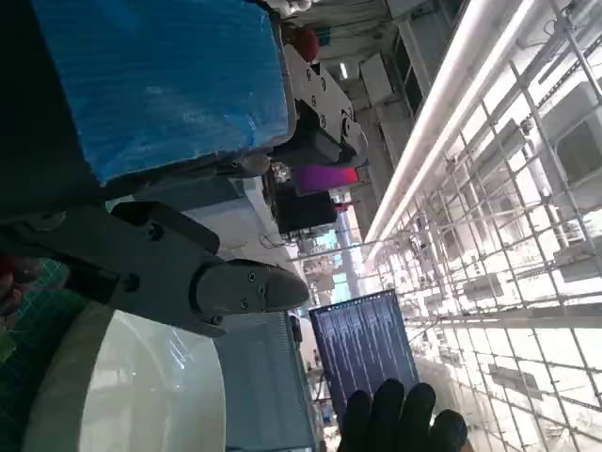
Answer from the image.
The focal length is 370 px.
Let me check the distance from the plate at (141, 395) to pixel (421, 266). Roughly 547.9 centimeters
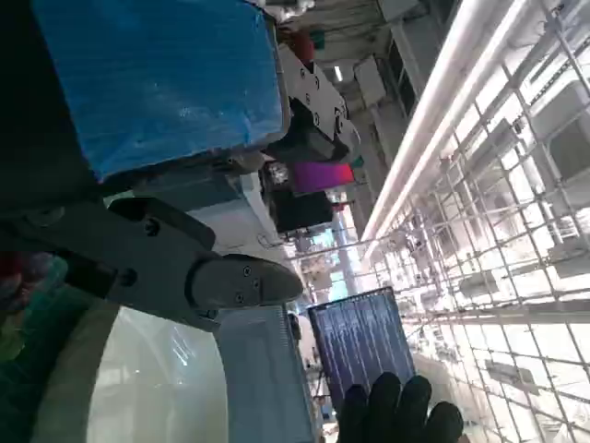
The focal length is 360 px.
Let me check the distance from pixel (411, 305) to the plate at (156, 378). Roughly 570.7 centimeters
